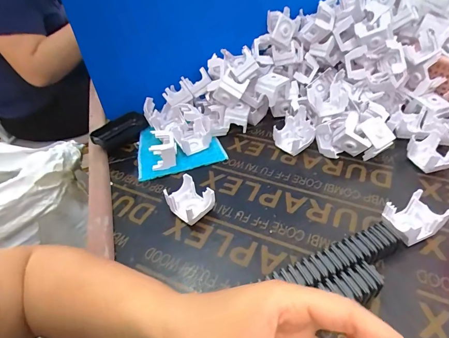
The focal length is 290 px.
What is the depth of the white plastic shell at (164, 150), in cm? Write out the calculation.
Edges: (162, 130), (162, 170)
Physical size ≈ 6.6 cm
Size in the image = 170 − 130 = 40 px
Distance from the camera = focal length × physical size / size in the image = 290 × 6.6 / 40 = 47.9 cm
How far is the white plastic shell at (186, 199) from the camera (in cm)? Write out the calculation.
Edges: (164, 189), (194, 224)
Physical size ≈ 6.3 cm
Size in the image = √((194 − 164)² + (224 − 189)²) = 46 px
Distance from the camera = focal length × physical size / size in the image = 290 × 6.3 / 46 = 39.7 cm
